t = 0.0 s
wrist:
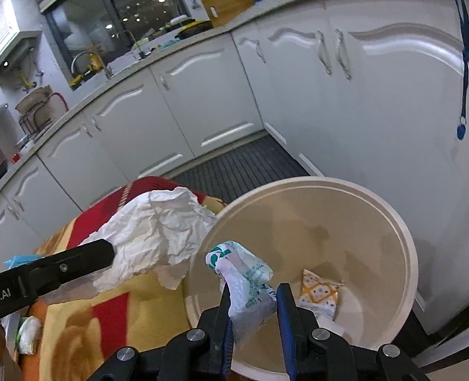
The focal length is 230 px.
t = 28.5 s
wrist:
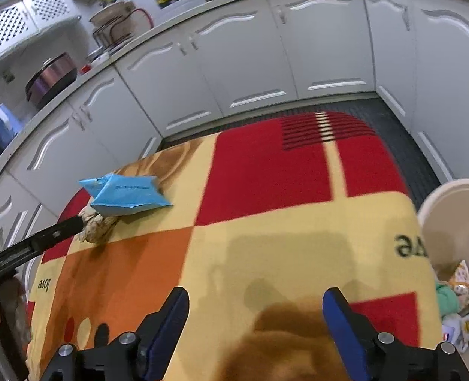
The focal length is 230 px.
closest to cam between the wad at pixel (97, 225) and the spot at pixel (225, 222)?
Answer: spot at pixel (225, 222)
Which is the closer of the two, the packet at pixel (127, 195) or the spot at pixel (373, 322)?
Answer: spot at pixel (373, 322)
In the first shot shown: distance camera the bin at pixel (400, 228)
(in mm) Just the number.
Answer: 204
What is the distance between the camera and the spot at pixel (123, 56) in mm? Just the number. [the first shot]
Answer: 1412
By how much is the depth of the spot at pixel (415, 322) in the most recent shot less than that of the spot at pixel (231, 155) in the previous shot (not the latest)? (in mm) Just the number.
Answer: 1325
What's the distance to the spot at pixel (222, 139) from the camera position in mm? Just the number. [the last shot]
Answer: 299
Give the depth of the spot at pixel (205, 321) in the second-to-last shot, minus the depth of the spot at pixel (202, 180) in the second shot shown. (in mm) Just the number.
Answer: -174
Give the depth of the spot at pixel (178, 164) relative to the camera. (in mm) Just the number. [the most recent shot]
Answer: 301
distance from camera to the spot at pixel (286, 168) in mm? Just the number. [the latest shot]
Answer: 219
